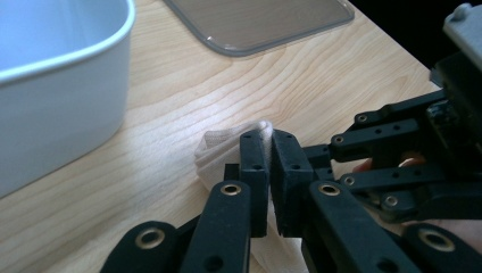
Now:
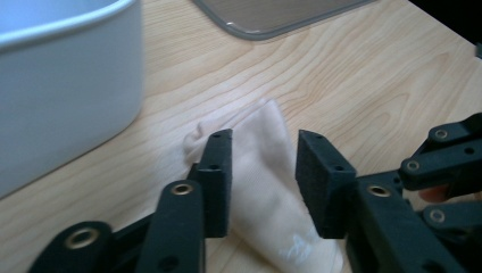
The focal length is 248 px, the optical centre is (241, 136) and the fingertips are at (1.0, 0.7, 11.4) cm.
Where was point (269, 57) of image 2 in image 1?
[247, 74]
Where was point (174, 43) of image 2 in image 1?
[156, 56]
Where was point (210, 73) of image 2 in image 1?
[191, 87]
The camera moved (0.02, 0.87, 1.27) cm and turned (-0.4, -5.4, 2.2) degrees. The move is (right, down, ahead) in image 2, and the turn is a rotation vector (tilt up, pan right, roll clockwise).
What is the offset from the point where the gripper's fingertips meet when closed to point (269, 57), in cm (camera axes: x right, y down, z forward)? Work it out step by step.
Same point in image 1: (247, 74)
Lens distortion: small
Without the rotation = (247, 74) rotated by (0.4, 5.4, -2.2) degrees = (268, 71)
Parallax in y = 71 − 57 = 14 px
Pixels from centre = 71 − 136 = -65 px
Depth = (focal length × move down − pixels from centre × move ahead) ÷ parallax = (248 × 0.87 − (-65) × 1.27) ÷ 14 = (215.76 − (-82.55)) ÷ 14 = 298.31 ÷ 14 = 21.3 cm
Right of the camera = (x − centre x) × depth ÷ focal length = (269 − 241) × 21.3 ÷ 248 = 2.4 cm
Down from the camera = (y − centre y) × depth ÷ focal length = (57 − 136) × 21.3 ÷ 248 = -6.8 cm
Offset = (right, down, depth) − fingertips = (2.4, -6.8, 21.3) − (1.0, 0.7, 11.4) = (1.4, -7.5, 9.9) cm
Between the fingers? no
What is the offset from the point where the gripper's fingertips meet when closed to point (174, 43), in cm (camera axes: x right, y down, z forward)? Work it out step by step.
Same point in image 1: (156, 56)
Lens distortion: small
Without the rotation = (156, 56) rotated by (0.4, 5.4, -2.2) degrees = (178, 59)
Parallax in y = 59 − 43 = 16 px
Pixels from centre = 59 − 136 = -77 px
Depth = (focal length × move down − pixels from centre × move ahead) ÷ parallax = (248 × 0.87 − (-77) × 1.27) ÷ 16 = (215.76 − (-97.79)) ÷ 16 = 313.55 ÷ 16 = 19.6 cm
Right of the camera = (x − centre x) × depth ÷ focal length = (174 − 241) × 19.6 ÷ 248 = -5.3 cm
Down from the camera = (y − centre y) × depth ÷ focal length = (43 − 136) × 19.6 ÷ 248 = -7.4 cm
Offset = (right, down, depth) − fingertips = (-5.3, -7.4, 19.6) − (1.0, 0.7, 11.4) = (-6.3, -8.1, 8.2) cm
Between the fingers? no
